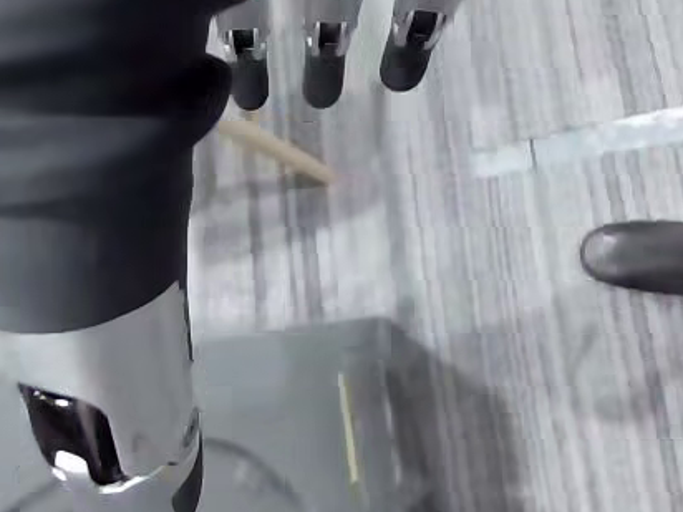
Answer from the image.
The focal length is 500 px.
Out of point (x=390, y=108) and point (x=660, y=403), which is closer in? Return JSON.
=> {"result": "point (x=660, y=403)"}
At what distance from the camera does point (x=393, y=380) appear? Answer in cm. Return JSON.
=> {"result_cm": 65.7}
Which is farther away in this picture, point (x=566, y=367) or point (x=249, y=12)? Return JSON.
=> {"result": "point (x=566, y=367)"}
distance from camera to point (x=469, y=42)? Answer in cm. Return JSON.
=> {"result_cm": 67.0}
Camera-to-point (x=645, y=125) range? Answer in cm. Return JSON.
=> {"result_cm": 59.3}
